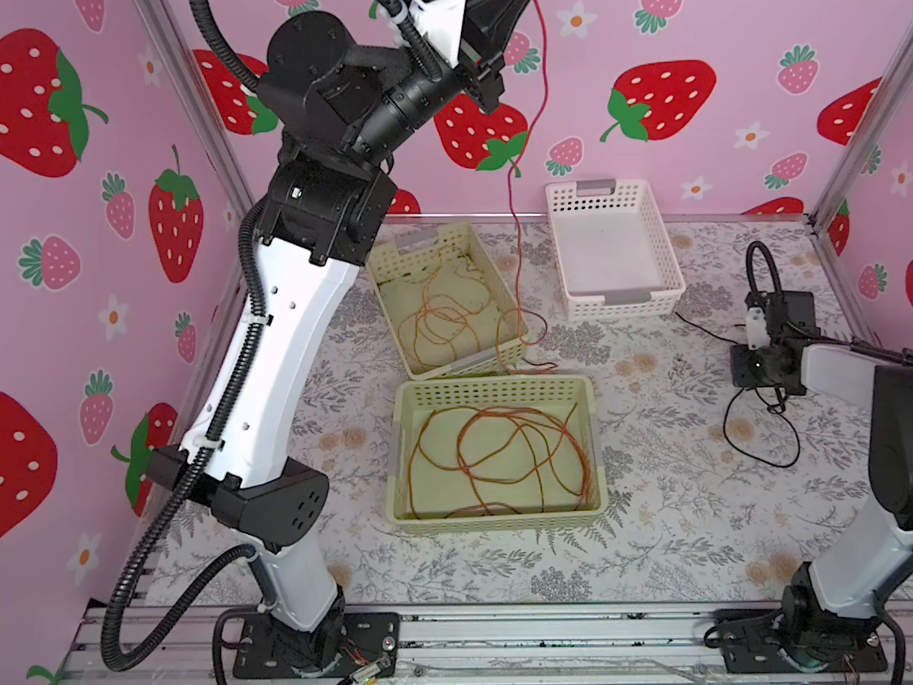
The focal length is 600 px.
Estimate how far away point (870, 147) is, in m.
1.105
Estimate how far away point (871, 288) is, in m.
1.117
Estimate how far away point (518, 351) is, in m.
0.992
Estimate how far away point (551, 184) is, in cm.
118.9
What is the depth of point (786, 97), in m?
1.060
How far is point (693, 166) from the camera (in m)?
1.180
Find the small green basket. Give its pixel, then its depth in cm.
(448, 306), 109.4 cm
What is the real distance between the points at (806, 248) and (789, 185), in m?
0.132
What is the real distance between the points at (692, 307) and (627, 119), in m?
0.366
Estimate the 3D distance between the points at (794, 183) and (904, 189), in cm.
21.7
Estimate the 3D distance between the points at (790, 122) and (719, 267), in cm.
29.6
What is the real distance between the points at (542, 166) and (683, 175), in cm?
28.8
